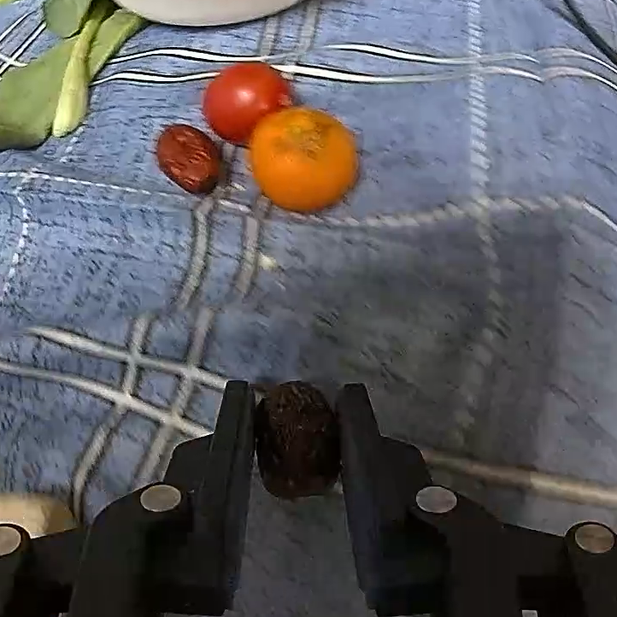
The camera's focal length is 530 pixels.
[request] If you slide a card upward over the picture from the bottom, which of the red date or the dark wrinkled fruit at pixel (294, 451) disappears later?
[reply] The red date
[request] Which direction should the red date be nudged, right or left, to bring it sideways toward the dark wrinkled fruit at pixel (294, 451) in the picture?
[reply] Right
[request] One statement says the red date is right of the image centre; another says it is left. Which should be rejected, the first or the second?
[reply] The first
